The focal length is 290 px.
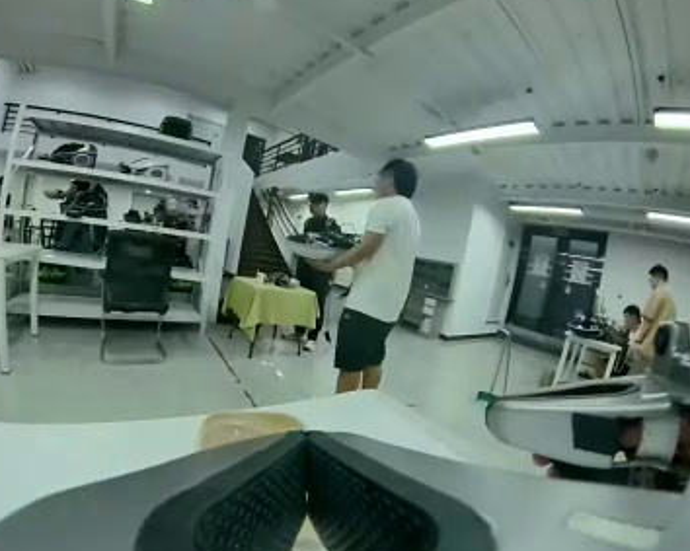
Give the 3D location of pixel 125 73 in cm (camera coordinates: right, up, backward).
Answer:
(-229.2, 226.8, -231.5)

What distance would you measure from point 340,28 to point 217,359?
117.35 inches

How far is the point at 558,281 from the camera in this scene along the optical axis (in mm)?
5271

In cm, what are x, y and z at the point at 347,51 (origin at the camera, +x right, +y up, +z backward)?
(7.2, 195.8, -224.3)

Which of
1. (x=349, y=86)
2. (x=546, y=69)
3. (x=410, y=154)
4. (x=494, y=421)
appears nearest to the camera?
(x=494, y=421)

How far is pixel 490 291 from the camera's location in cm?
546.4

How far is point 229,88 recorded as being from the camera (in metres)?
2.958

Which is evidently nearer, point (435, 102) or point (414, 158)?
point (435, 102)

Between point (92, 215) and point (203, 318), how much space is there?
4.781 ft

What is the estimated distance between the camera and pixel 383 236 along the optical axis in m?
1.484

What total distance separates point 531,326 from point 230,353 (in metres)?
5.835

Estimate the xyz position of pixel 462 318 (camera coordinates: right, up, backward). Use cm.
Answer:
(208.6, -73.8, -503.8)

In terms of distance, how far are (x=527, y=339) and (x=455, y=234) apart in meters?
2.867

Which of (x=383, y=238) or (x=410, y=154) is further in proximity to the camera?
(x=410, y=154)

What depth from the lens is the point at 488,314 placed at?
5611mm

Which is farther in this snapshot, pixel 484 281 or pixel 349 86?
pixel 484 281

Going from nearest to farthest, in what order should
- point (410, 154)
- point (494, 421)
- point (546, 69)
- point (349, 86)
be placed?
point (494, 421), point (546, 69), point (349, 86), point (410, 154)

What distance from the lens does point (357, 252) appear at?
1.508 meters

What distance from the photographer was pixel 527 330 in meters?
5.670

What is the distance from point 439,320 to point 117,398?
4.665 meters

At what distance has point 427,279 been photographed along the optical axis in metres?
5.163

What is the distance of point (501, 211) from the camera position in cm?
522.6

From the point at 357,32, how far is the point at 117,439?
2915 mm
